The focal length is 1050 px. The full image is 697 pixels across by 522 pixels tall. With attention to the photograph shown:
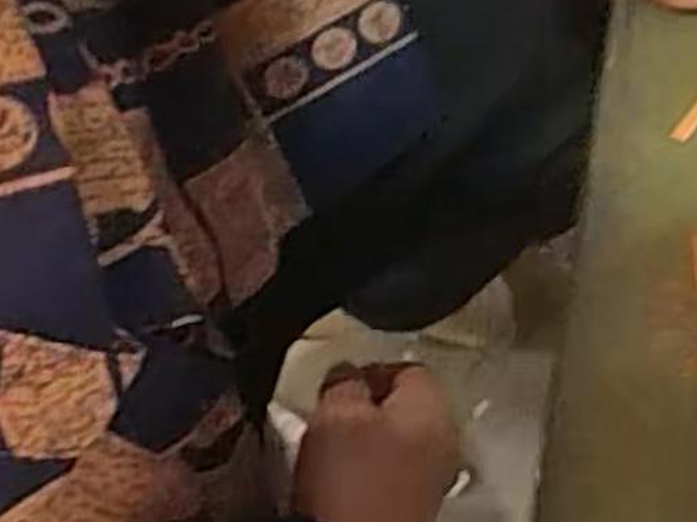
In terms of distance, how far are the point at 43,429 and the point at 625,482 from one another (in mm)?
131

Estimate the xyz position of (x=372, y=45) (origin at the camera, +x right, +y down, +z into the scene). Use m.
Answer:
(0.010, -0.087, 0.421)

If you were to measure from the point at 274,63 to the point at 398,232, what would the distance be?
11.4 cm

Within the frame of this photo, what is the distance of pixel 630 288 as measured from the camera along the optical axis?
0.25 m

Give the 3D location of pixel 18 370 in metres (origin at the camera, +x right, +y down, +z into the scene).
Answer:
(-0.067, 0.022, 0.229)

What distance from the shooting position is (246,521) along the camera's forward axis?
1.251ft

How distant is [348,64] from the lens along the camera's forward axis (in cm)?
42.2

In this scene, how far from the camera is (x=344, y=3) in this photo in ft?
1.37

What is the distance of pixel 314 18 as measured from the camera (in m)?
0.41

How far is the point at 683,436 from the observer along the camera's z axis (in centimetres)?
24.0

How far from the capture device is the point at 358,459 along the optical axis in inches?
16.49

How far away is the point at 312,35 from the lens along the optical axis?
41.6 centimetres

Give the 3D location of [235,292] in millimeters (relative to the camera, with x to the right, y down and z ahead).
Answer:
(-39, 11, 374)

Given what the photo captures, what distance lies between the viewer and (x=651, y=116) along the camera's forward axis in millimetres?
260

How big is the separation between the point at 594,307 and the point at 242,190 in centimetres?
16.6

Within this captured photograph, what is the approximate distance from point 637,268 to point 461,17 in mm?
231
